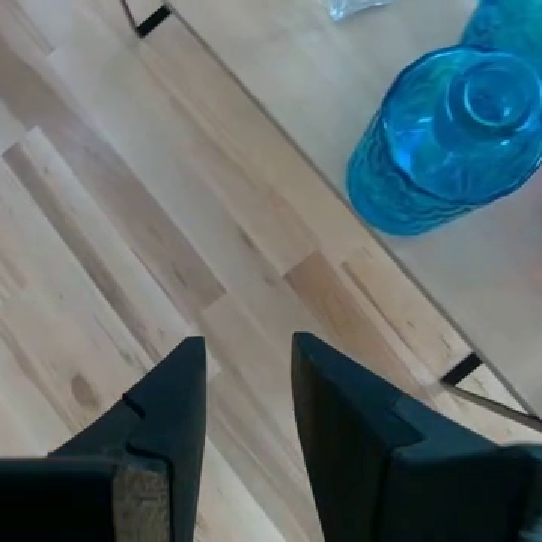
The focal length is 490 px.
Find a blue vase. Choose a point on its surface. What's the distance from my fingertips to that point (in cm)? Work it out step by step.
Where the fingertips would meet: at (250, 355), depth ≈ 10.9 cm
Blue vase: at (452, 149), depth ≈ 17.1 cm
Forward = object depth - fingertip depth = 17.1 - 10.9 = 6.2 cm
Right of the fingertips ≈ 7.7 cm
Down from the fingertips ≈ -6.2 cm
Distance = sqrt(forward^2 + right^2 + down^2) = sqrt(6.2^2 + 7.7^2 + (-6.2)^2) = 11.7 cm
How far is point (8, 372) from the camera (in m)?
0.437
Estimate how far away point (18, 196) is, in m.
0.449
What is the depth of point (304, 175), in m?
0.421
